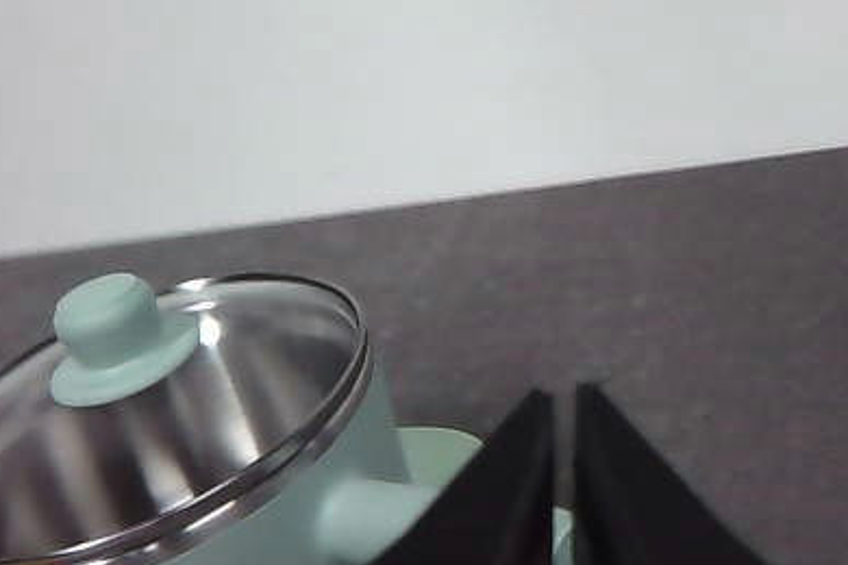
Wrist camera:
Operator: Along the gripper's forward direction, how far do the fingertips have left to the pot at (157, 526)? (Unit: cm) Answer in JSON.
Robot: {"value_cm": 11.8}
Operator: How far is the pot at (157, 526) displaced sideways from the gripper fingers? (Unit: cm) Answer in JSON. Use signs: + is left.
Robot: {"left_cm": 11.3}
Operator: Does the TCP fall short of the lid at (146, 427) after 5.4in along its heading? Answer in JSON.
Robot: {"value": true}
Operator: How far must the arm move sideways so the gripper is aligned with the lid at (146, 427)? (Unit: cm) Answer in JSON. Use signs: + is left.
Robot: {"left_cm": 14.5}
